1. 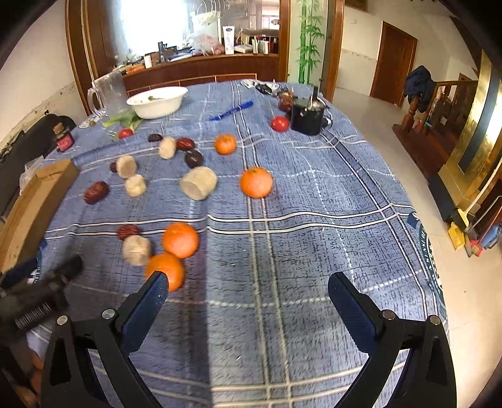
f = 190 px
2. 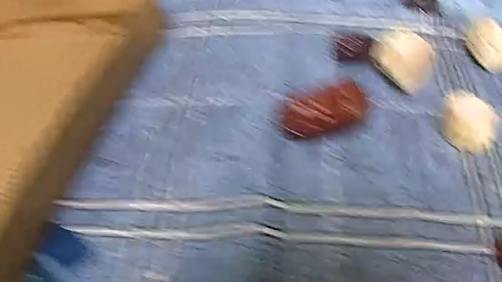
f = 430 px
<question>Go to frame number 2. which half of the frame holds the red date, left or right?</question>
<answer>Right</answer>
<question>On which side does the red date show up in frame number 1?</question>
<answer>Left</answer>
